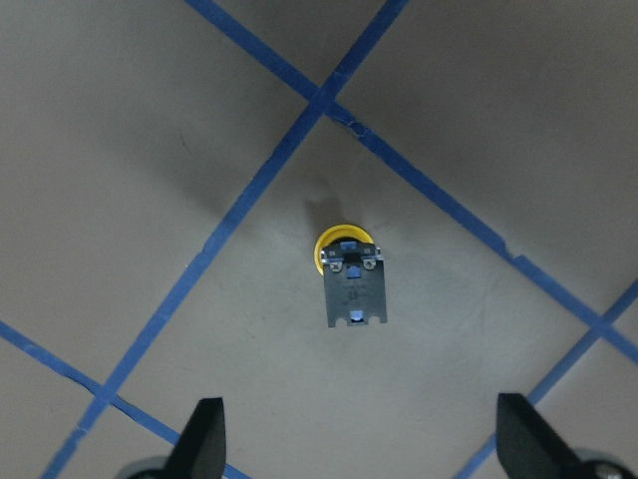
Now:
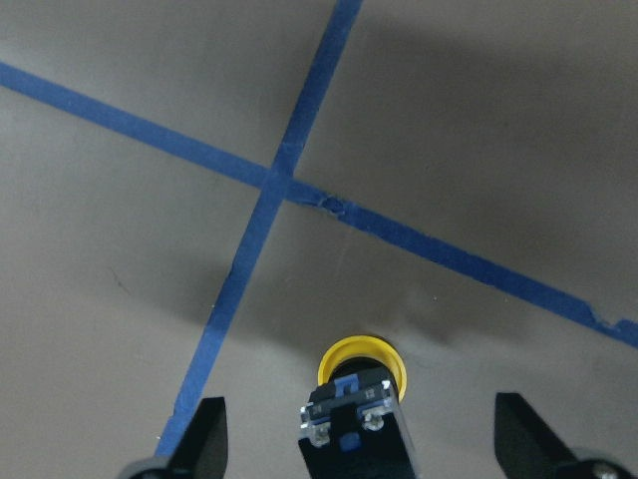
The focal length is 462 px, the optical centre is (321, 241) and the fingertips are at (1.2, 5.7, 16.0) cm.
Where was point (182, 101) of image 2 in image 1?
[269, 15]
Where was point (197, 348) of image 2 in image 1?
[232, 207]
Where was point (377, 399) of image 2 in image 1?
[371, 254]
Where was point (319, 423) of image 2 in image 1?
[333, 261]
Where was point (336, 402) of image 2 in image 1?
[345, 251]
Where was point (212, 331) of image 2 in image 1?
[246, 197]
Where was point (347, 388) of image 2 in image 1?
[349, 247]
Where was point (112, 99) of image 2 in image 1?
out of view
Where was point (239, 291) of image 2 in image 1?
[273, 173]
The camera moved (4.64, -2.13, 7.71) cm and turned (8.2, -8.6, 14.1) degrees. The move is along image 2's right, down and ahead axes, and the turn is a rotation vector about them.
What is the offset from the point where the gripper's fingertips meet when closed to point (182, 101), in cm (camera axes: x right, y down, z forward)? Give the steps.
Match in image 1: (269, 15)
Lens distortion: small
Corrected for the turn = (269, 15) rotated by (-8.2, 8.6, -14.1) degrees = (297, 104)
Parallax in x = 297 − 182 = 115 px
Pixels from centre = 297 − 321 = -24 px
Depth = (focal length × move right − pixels from centre × move ahead) / parallax = (462 × 4.64 − (-24) × 7.71) / 115 = (2143.68 − (-185.04)) / 115 = 2328.72 / 115 = 20.2 cm
Right of the camera = (x − centre x) × depth / focal length = (182 − 321) × 20.2 / 462 = -6.1 cm
Down from the camera = (y − centre y) × depth / focal length = (101 − 241) × 20.2 / 462 = -6.1 cm
Offset = (right, down, depth) − fingertips = (-6.1, -6.1, 20.2) − (1.2, 5.7, 16.0) = (-7.3, -11.8, 4.2) cm
If I closed now, would that point be between the fingertips? no
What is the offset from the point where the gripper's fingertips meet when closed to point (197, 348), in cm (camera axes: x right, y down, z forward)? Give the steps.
Match in image 1: (232, 207)
Lens distortion: small
Corrected for the turn = (232, 207) rotated by (-8.2, 8.6, -14.1) degrees = (304, 287)
Parallax in x = 304 − 197 = 107 px
Pixels from centre = 304 − 321 = -17 px
Depth = (focal length × move right − pixels from centre × move ahead) / parallax = (462 × 4.64 − (-17) × 7.71) / 107 = (2143.68 − (-131.07)) / 107 = 2274.75 / 107 = 21.3 cm
Right of the camera = (x − centre x) × depth / focal length = (197 − 321) × 21.3 / 462 = -5.7 cm
Down from the camera = (y − centre y) × depth / focal length = (348 − 241) × 21.3 / 462 = 4.9 cm
Offset = (right, down, depth) − fingertips = (-5.7, 4.9, 21.3) − (1.2, 5.7, 16.0) = (-6.9, -0.8, 5.3) cm
If I closed now, would that point be between the fingertips? no
